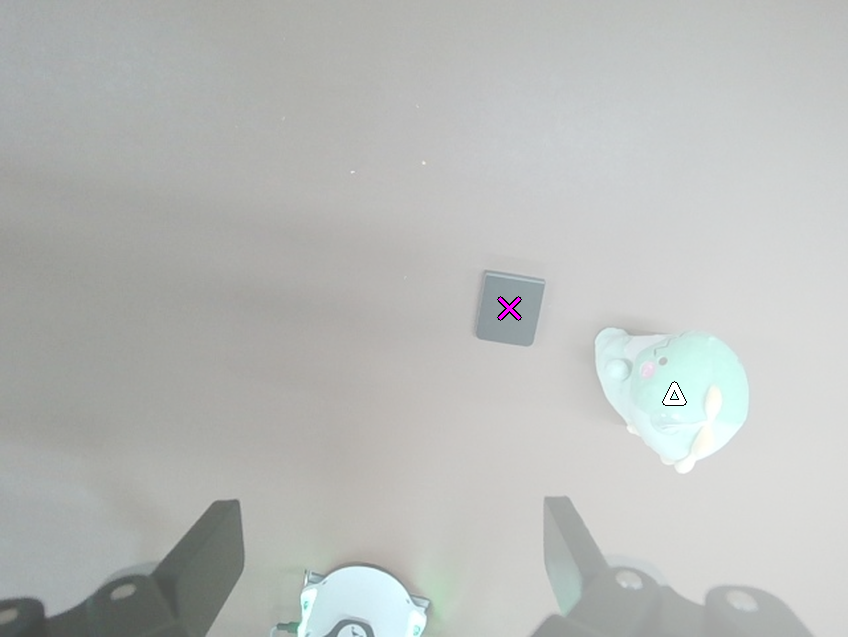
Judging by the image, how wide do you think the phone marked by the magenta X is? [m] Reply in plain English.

The width of the phone marked by the magenta X is 0.074 m.

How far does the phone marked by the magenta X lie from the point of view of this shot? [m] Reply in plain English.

From where the picture was taken, the phone marked by the magenta X is about 0.615 m away.

